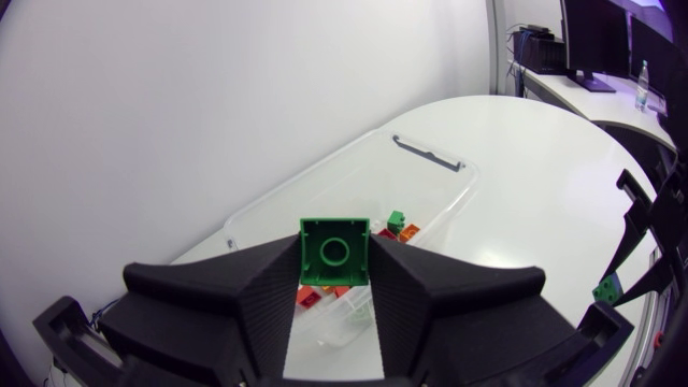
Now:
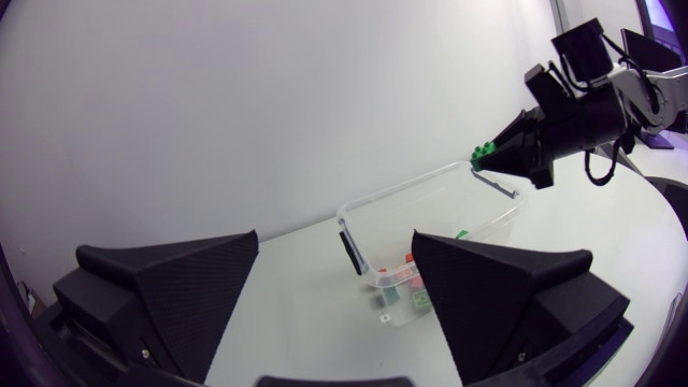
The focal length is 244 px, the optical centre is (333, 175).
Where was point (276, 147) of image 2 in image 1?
[155, 150]
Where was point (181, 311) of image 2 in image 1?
on the gripper
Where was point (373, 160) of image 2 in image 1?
[272, 139]
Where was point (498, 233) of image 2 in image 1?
[444, 223]
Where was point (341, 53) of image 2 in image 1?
[215, 18]
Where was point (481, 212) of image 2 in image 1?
[413, 188]
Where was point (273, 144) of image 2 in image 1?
[151, 147]
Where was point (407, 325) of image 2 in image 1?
[351, 343]
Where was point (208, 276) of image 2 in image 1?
on the gripper
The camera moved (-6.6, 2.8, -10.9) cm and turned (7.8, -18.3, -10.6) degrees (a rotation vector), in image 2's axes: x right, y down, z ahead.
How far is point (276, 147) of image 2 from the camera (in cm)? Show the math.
Match in image 1: (155, 150)
Lens distortion: too large to triangulate
Estimated depth ~ 61.8 cm
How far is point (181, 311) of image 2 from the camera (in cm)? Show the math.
Match in image 1: it moves with the camera, so can't triangulate
Estimated depth ~ 4.9 cm
